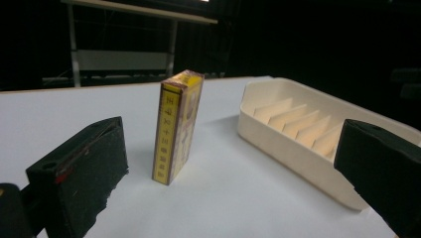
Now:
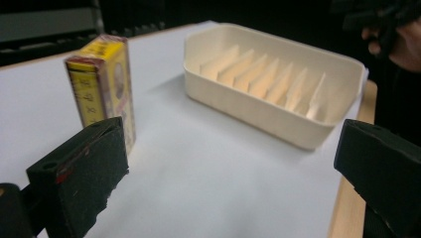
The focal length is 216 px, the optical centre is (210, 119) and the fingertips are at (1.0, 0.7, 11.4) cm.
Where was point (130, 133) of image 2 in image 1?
[186, 152]
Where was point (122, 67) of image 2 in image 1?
[196, 96]
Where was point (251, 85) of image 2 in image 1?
[300, 133]
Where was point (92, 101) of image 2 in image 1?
[170, 115]
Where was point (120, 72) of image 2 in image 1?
[193, 99]
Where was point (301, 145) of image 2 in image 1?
[344, 202]
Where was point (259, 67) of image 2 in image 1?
[310, 120]
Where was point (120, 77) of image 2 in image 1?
[192, 103]
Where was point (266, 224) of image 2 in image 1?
out of view
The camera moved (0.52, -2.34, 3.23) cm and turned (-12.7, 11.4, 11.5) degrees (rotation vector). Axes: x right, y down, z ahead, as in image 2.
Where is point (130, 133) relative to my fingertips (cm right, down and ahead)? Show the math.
Match in image 1: (186, 152)
Lens distortion: small
Corrected for the turn = (186, 152) rotated by (12.7, -11.4, -11.5) degrees = (144, 113)
Parallax in y = 113 - 133 = -20 px
Pixels from centre = 113 - 119 = -6 px
Depth = (focal length * move down - pixels from centre * move ahead) / parallax = (216 * (-2.34) - (-6) * 3.23) / (-20) = (-505.44 - (-19.38)) / (-20) = -486.06 / (-20) = 24.3 cm
Right of the camera = (x - centre x) * depth / focal length = (130 - 210) * 24.3 / 216 = -9.0 cm
Down from the camera = (y - centre y) * depth / focal length = (133 - 119) * 24.3 / 216 = 1.6 cm
From the fingertips = (right, down, depth) - fingertips = (-9.0, 1.6, 24.3) - (1.0, 0.7, 11.4) = (-10.0, 0.9, 12.9) cm
Would the fingertips close on that exact spot? no
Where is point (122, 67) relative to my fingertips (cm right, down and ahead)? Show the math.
Match in image 1: (196, 96)
Lens distortion: small
Corrected for the turn = (196, 96) rotated by (12.7, -11.4, -11.5) degrees = (140, 52)
Parallax in x = 140 - 122 = 18 px
Pixels from centre = 140 - 210 = -70 px
Depth = (focal length * move right - pixels from centre * move ahead) / parallax = (216 * 0.52 - (-70) * 3.23) / 18 = (112.32 - (-226.1)) / 18 = 338.42 / 18 = 18.8 cm
Right of the camera = (x - centre x) * depth / focal length = (122 - 210) * 18.8 / 216 = -7.7 cm
Down from the camera = (y - centre y) * depth / focal length = (67 - 119) * 18.8 / 216 = -4.5 cm
From the fingertips = (right, down, depth) - fingertips = (-7.7, -4.5, 18.8) - (1.0, 0.7, 11.4) = (-8.7, -5.2, 7.4) cm
Would the fingertips close on that exact spot? no
